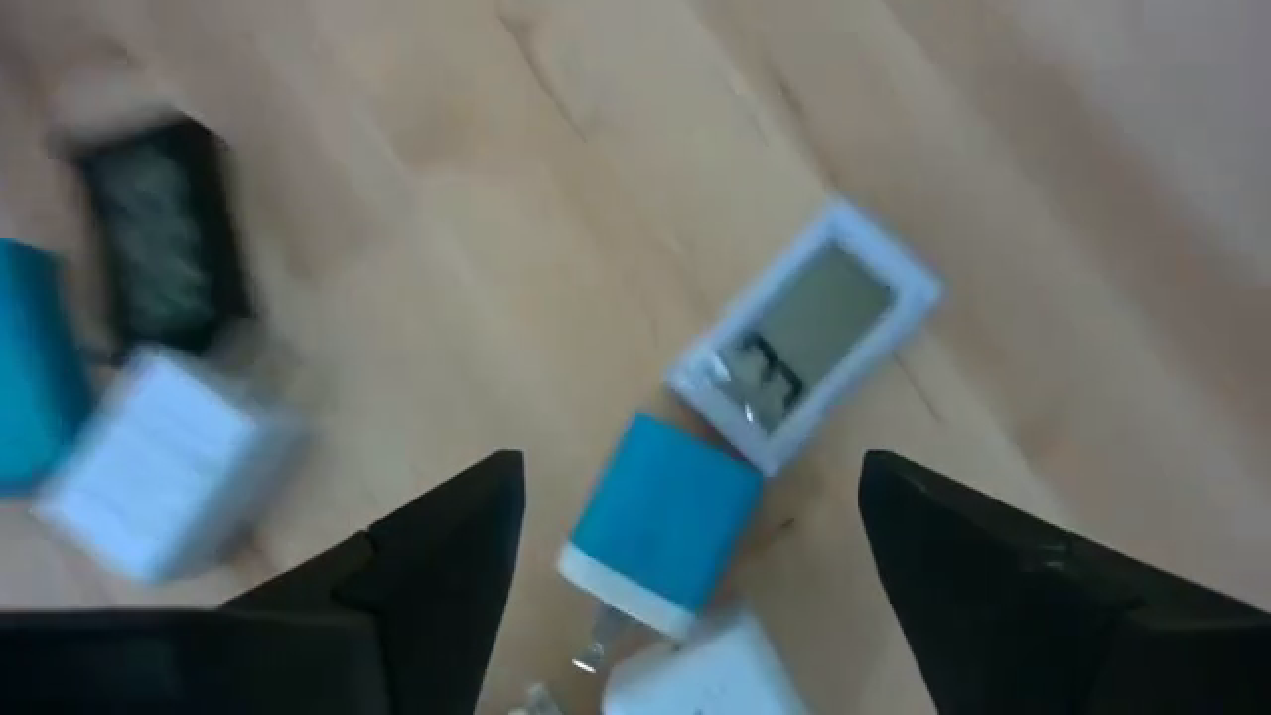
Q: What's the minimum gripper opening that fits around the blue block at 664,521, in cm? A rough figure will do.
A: 3 centimetres
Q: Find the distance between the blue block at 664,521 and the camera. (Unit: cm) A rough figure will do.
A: 13 centimetres
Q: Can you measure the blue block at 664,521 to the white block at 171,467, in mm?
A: 118 millimetres
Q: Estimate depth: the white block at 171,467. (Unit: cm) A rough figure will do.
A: 15 centimetres
